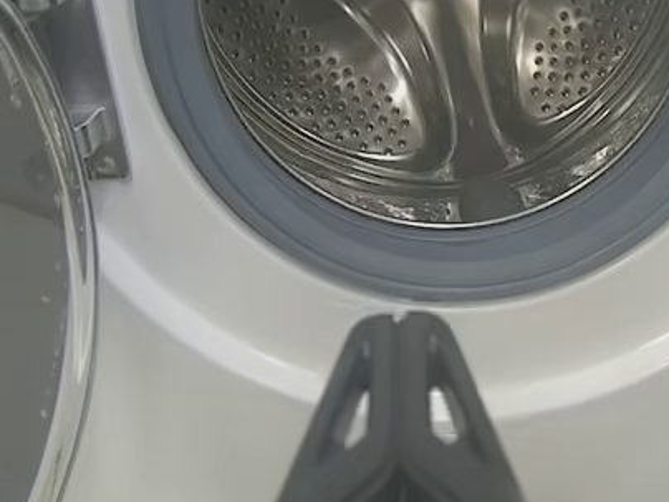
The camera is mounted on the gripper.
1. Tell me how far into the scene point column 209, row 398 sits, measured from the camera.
~503 mm.
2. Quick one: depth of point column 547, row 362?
~504 mm.
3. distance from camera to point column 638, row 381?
~489 mm.
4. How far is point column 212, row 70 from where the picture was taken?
~420 mm.
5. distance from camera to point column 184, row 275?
~478 mm.
